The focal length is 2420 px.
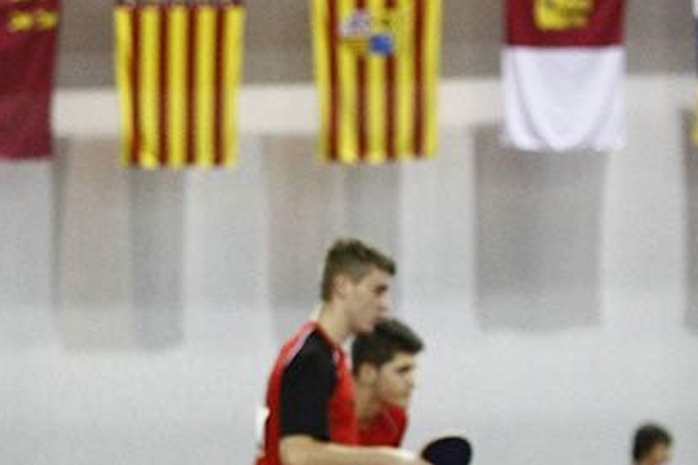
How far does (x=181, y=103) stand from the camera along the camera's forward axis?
47.6 feet

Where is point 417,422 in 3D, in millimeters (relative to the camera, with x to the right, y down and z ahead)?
(420, 1170, 14986)

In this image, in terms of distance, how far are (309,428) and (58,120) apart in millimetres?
8224

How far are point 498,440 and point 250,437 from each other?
61.0 inches

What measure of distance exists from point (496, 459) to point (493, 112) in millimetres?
2136

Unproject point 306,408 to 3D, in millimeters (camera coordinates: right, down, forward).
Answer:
(-129, 529, 7275)

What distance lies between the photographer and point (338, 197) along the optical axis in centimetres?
1506

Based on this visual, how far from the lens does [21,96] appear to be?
47.6 feet

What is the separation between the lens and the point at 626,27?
14.8 m

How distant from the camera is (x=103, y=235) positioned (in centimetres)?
1518

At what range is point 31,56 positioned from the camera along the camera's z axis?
14.5 metres

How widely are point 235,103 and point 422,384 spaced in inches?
82.9

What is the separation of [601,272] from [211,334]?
2.45 metres

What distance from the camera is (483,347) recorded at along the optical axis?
49.1 ft

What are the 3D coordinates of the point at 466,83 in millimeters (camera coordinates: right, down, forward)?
(722, -920, 14928)

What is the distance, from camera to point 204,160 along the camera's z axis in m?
14.5

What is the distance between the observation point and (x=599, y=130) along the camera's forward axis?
1412 centimetres

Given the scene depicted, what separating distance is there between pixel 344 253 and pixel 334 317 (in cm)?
20
